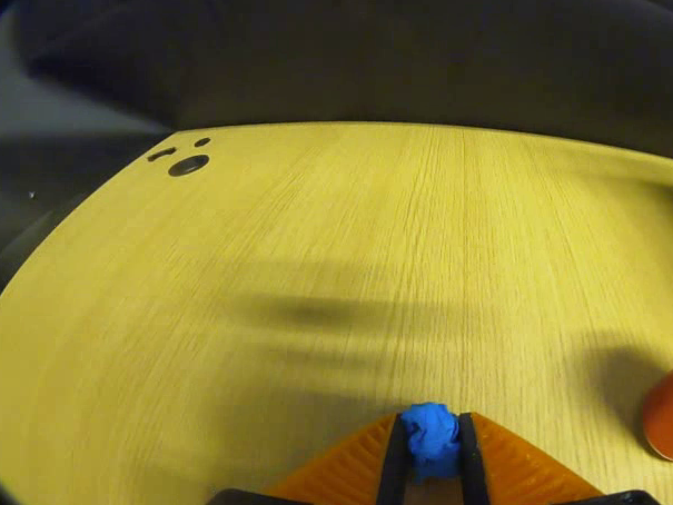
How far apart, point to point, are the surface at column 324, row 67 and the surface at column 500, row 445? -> 43 centimeters.
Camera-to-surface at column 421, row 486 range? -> 12 centimeters.
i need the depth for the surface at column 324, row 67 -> 37 centimeters.
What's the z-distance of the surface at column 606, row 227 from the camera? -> 25 centimeters.
